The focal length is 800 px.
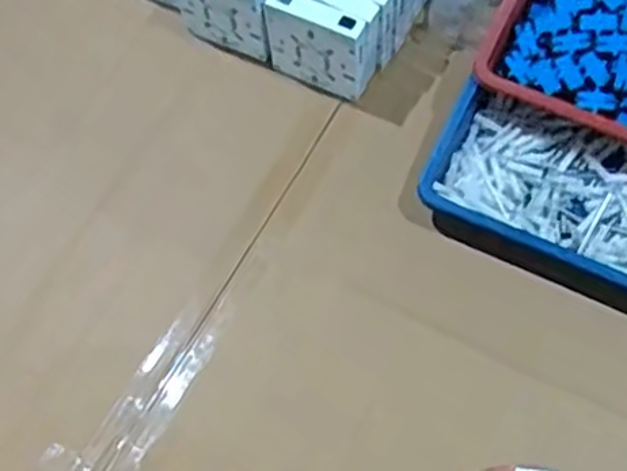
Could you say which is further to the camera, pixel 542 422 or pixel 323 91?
pixel 323 91

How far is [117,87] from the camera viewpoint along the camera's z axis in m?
0.743

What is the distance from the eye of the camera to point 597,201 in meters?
0.616

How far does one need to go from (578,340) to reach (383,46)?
0.291 metres

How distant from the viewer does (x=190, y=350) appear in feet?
1.992

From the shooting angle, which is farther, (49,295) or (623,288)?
(49,295)

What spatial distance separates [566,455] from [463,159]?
236 mm

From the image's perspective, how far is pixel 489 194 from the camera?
0.626 meters

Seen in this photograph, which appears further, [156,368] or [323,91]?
[323,91]

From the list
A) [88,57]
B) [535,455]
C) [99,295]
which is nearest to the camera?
[535,455]

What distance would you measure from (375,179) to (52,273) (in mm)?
277

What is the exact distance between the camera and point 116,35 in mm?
769

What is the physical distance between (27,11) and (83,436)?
43.5cm

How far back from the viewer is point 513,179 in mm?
631

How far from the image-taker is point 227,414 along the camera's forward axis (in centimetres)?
58.5

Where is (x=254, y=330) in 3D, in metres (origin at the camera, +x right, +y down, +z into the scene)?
(-0.045, 0.073, 0.614)

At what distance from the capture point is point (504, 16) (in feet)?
2.047

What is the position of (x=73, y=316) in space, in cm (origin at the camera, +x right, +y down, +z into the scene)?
(-19.0, 6.5, 63.4)

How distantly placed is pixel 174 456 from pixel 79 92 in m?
0.353

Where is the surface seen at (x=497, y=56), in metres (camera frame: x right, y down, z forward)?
(0.145, -0.141, 0.629)

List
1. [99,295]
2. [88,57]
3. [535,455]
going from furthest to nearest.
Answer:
1. [88,57]
2. [99,295]
3. [535,455]

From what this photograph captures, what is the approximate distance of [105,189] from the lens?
69.1 cm

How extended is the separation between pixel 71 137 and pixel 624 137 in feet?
1.529
